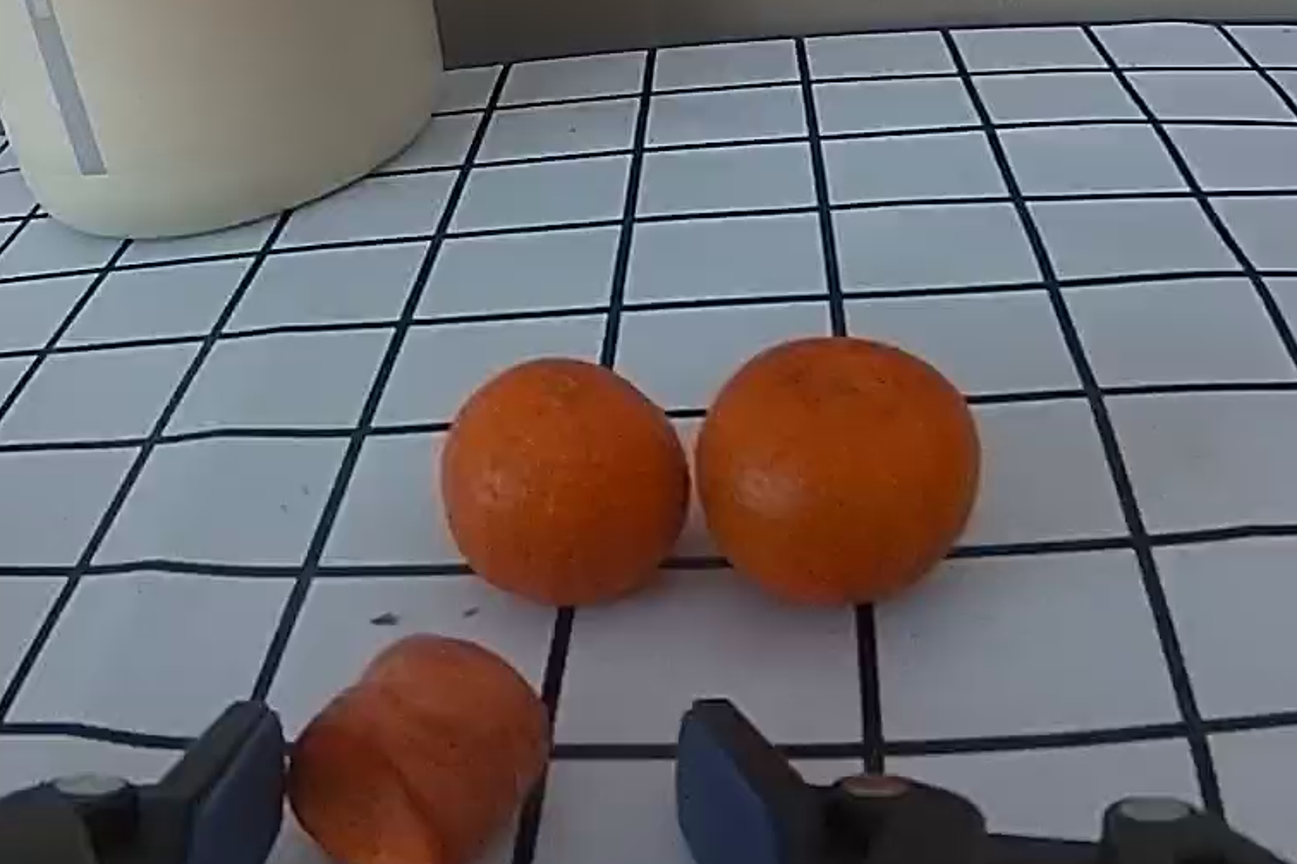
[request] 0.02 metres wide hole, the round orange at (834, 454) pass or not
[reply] no
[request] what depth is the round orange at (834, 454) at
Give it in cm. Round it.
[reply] ~18 centimetres
